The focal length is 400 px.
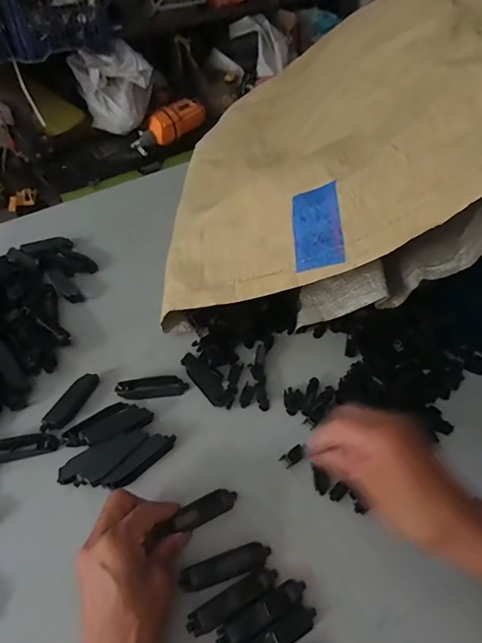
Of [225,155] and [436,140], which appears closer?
[436,140]

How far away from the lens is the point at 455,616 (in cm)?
29.8

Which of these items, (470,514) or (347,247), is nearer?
(470,514)

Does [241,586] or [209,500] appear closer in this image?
[241,586]

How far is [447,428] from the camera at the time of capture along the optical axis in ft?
1.335

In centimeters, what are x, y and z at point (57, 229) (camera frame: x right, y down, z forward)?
(-28.5, -14.3, 61.7)

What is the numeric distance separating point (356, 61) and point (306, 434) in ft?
1.746

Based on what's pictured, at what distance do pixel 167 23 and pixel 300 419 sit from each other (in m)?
1.853

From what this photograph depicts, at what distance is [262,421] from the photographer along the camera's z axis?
41.5 centimetres

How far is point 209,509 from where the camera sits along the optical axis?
35.8 cm

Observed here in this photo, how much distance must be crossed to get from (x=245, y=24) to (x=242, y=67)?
0.170m

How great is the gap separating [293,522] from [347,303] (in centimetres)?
24.2

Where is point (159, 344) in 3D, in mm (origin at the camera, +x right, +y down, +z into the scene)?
(-98, 27, 475)

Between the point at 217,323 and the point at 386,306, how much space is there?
0.216 meters

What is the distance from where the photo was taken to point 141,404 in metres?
0.422

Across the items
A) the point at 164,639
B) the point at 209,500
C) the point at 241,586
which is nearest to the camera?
the point at 164,639

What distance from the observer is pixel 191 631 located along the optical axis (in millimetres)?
296

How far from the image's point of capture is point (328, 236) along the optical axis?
401mm

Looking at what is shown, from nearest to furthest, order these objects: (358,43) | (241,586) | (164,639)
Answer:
(164,639) < (241,586) < (358,43)

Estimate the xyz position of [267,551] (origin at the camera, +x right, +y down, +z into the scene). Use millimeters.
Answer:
(22, 196, 338)

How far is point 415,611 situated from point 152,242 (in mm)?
541

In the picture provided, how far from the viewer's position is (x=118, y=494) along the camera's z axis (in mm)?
322

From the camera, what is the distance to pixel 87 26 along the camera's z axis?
1.350 m
